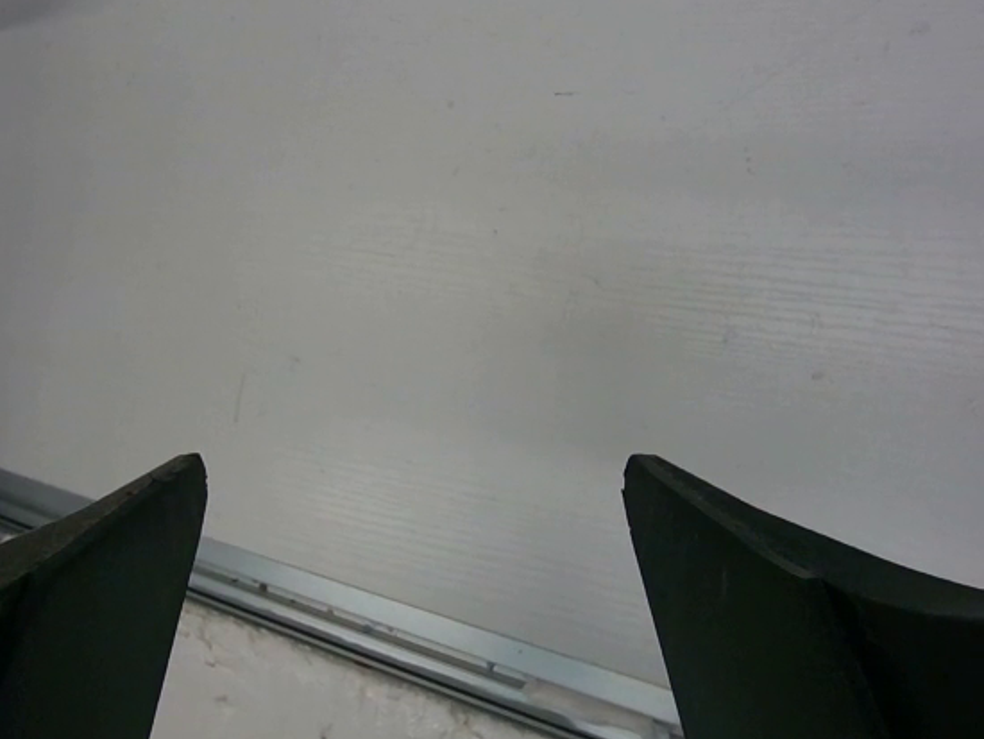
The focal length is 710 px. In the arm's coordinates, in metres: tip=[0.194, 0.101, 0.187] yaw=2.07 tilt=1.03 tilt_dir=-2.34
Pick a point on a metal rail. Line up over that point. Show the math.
Metal rail: at (378, 618)
Spot straight below the gripper: (605, 456)
Error right in the picture ≈ -0.124 m
Error up in the picture ≈ -0.085 m
Picture right, in the arm's axes = (cos(yaw), sin(yaw)) = (cos(2.07), sin(2.07)) = (-0.479, 0.878)
Picture up, in the arm's axes = (-sin(yaw), cos(yaw)) = (-0.878, -0.479)
Move = error right × picture right + error up × picture up = -0.124 × (-0.479, 0.878) + (-0.085) × (-0.878, -0.479) = (0.134, -0.068) m
Target = tip + move = (0.194, 0.101) + (0.134, -0.068) = (0.328, 0.033) m
Distance to move = √(0.134² + (-0.068)²) = 0.150 m
Lined up before the move (within 0.02 m)? 0.150 ≥ 0.02, so no
